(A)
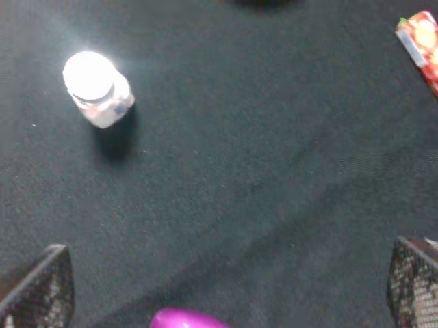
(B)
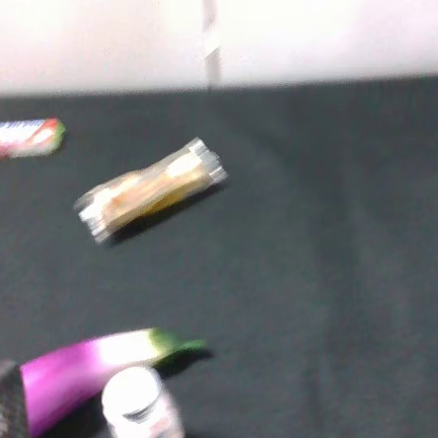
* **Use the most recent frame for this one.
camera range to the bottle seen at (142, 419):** 37 centimetres
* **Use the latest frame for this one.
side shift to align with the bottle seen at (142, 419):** left: 6 centimetres
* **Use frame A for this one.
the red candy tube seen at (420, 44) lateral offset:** right: 19 centimetres
